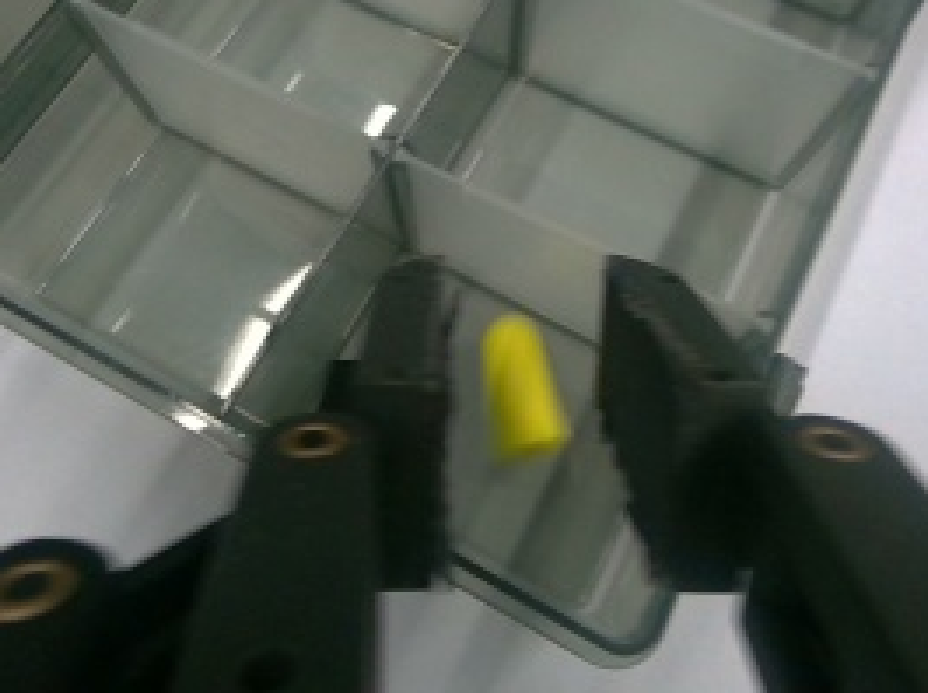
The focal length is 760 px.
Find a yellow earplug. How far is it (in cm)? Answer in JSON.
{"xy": [523, 386], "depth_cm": 13.4}
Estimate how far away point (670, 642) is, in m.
0.135
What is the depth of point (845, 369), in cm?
15.2
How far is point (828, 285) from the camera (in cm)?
15.8
